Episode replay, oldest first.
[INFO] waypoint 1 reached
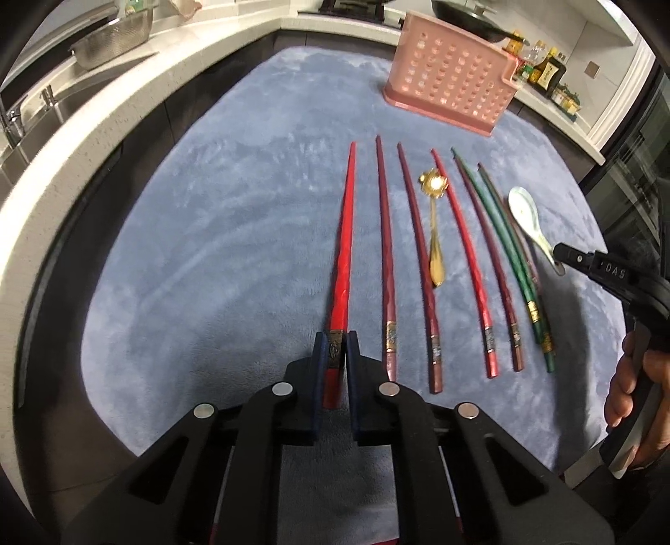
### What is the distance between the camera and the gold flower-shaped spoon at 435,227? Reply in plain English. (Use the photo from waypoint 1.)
Along the camera's viewing axis, the gold flower-shaped spoon at 435,227 is 20.9 centimetres out.

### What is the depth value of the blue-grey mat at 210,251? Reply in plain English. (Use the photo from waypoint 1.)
The blue-grey mat at 210,251 lies at roughly 16.9 centimetres from the camera.

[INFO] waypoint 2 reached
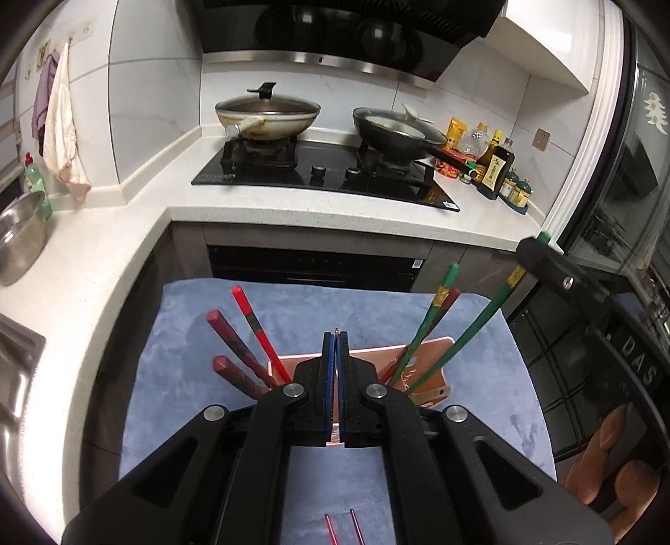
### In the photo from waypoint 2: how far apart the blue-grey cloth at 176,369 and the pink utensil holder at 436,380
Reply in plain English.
Taking depth into account, the blue-grey cloth at 176,369 and the pink utensil holder at 436,380 are 34.9 centimetres apart.

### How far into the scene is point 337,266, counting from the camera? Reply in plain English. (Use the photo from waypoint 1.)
Seen from the camera, point 337,266 lies at a depth of 17.8 centimetres.

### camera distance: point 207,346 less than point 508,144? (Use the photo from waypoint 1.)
Yep.

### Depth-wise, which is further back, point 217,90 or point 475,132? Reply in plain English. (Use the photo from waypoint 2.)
From the camera's viewpoint, the farther of point 217,90 and point 475,132 is point 475,132.

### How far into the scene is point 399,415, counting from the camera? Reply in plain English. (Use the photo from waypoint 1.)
Relative to the camera, point 399,415 sits at a depth of 6.2 centimetres.

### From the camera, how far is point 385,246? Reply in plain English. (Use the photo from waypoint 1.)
The estimated depth of point 385,246 from the camera is 19.0 centimetres.

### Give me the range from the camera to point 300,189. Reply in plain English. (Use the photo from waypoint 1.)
From where the picture was taken, point 300,189 is about 20.4 centimetres away.

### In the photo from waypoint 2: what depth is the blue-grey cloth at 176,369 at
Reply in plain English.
Looking through the camera, the blue-grey cloth at 176,369 is about 30.3 centimetres away.

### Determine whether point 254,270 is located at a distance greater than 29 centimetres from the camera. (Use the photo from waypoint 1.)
Nope.

